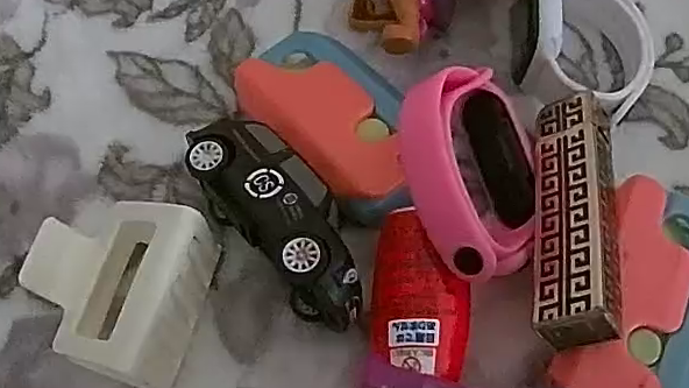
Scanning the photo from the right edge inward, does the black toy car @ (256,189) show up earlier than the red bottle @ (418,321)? No
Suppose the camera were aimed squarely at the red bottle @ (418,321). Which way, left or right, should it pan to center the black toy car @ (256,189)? Left
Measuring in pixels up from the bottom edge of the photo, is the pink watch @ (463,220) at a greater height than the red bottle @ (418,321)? Yes
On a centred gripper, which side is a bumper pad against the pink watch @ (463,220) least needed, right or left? Left
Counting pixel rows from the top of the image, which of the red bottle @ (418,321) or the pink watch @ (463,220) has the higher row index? The red bottle
